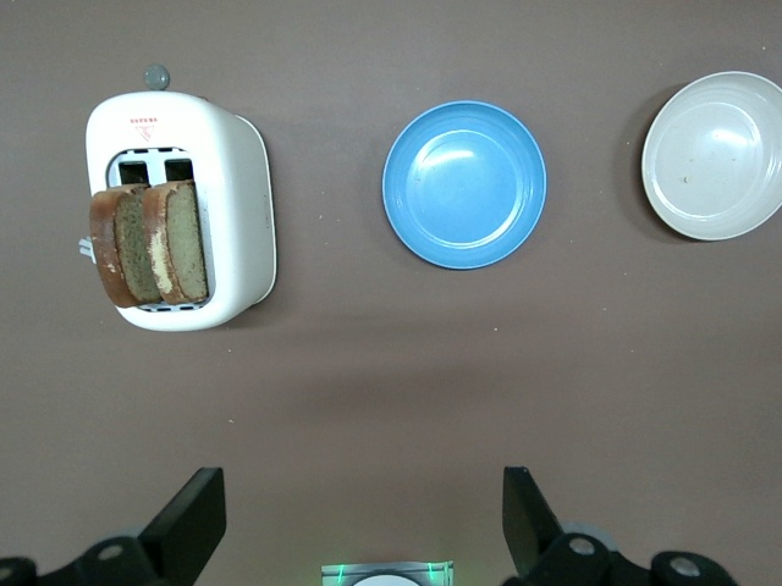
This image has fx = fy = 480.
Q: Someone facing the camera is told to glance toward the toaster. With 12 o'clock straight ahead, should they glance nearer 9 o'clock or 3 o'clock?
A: 3 o'clock
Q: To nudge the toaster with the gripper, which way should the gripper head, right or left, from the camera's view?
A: left
